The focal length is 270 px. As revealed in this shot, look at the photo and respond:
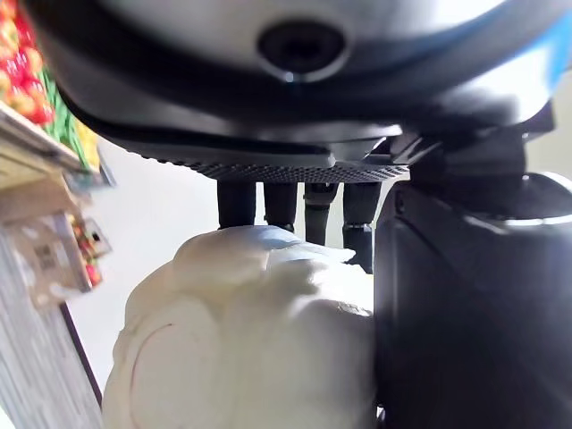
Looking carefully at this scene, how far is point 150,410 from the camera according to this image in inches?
2.66

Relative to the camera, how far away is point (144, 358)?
0.07 m

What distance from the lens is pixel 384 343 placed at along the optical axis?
0.06 m

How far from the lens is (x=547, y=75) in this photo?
45 mm

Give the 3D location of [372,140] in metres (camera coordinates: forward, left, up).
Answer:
(0.056, -0.016, 0.019)

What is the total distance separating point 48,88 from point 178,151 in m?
1.16

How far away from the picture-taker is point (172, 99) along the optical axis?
0.155 feet

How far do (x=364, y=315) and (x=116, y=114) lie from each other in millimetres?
71

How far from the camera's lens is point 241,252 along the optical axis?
84 millimetres

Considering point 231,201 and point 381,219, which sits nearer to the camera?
point 381,219

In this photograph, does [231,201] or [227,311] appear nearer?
[227,311]

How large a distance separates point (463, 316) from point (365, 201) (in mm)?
95

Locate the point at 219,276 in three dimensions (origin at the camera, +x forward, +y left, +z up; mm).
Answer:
(79, 23, -14)

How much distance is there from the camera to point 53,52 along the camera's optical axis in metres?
0.04

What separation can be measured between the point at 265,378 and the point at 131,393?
0.04 meters

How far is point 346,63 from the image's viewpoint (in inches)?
1.66

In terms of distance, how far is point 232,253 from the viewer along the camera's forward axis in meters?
0.08

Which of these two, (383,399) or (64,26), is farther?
(383,399)

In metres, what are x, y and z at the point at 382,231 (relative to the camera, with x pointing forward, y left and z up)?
(0.062, -0.020, -0.001)

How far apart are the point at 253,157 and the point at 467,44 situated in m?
0.04

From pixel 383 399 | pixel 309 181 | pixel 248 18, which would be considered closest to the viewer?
pixel 248 18

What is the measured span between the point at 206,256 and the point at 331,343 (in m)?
0.05

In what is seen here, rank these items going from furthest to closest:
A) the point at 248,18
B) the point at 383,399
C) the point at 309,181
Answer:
the point at 309,181, the point at 383,399, the point at 248,18
